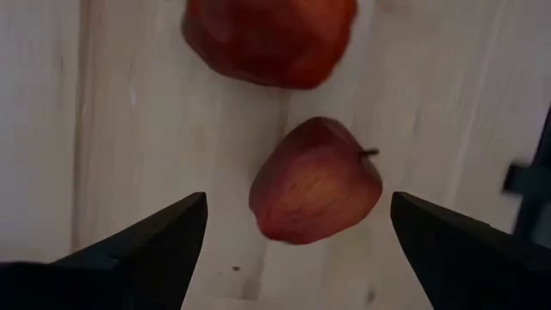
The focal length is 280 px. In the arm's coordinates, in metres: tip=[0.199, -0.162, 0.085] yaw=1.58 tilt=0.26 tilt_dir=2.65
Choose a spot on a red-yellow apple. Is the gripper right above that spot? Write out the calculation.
Red-yellow apple: at (316, 189)
Going straight down, the gripper lands at: (288, 185)
Error right in the picture ≈ 0.015 m
Error up in the picture ≈ -0.002 m
Picture right, in the arm's axes = (cos(yaw), sin(yaw)) = (cos(1.58), sin(1.58)) = (-0.009, 1.000)
Picture up, in the arm's axes = (-sin(yaw), cos(yaw)) = (-1.000, -0.009)
Move = error right · picture right + error up · picture up = 0.015 · (-0.009, 1.000) + (-0.002) · (-1.000, -0.009) = (0.002, 0.015) m
New position = tip + move = (0.199, -0.162) + (0.002, 0.015) = (0.201, -0.147) m
Distance to move = √(0.002² + 0.015²) = 0.015 m
Lined up (within 0.02 m)? 0.015 < 0.02, so yes
